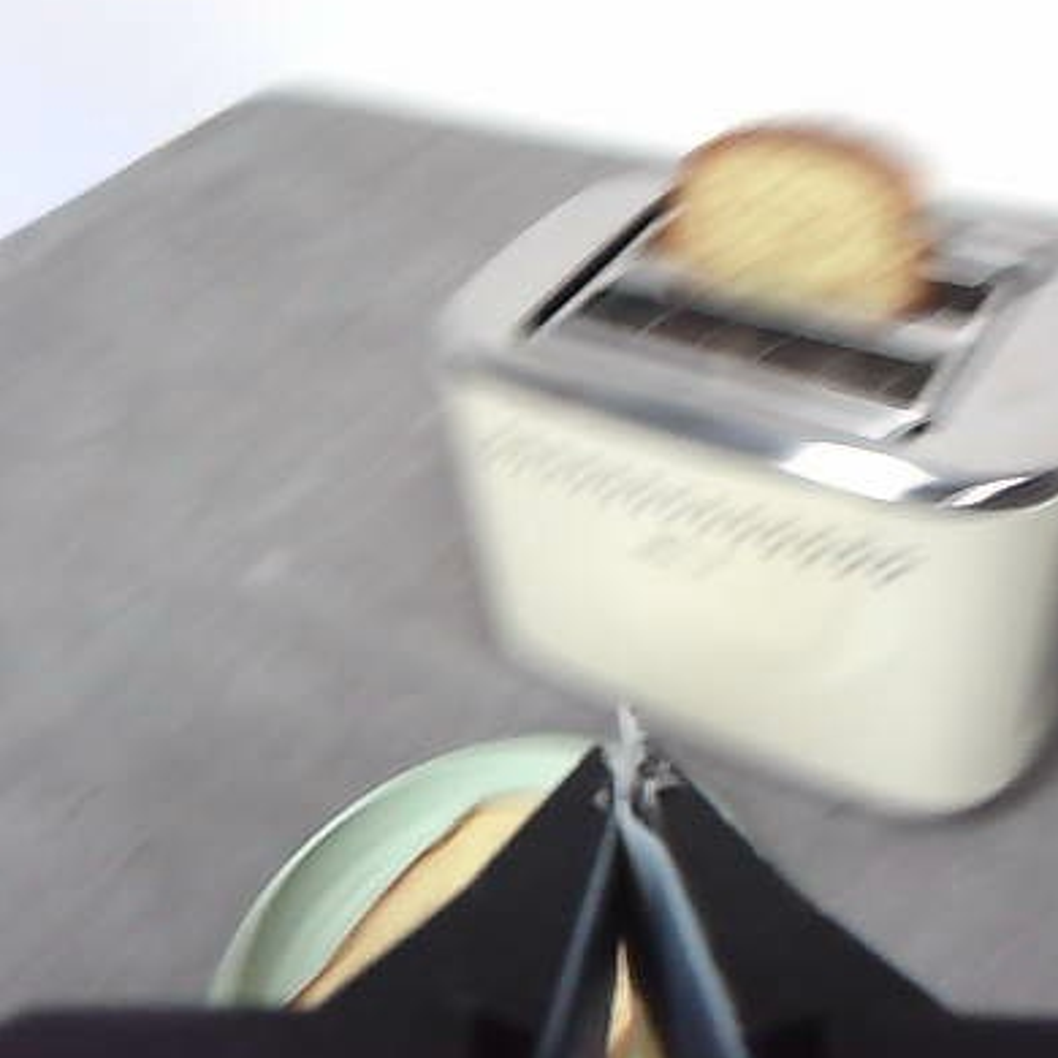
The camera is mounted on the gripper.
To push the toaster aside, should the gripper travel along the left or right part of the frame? right
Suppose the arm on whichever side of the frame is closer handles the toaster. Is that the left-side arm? no
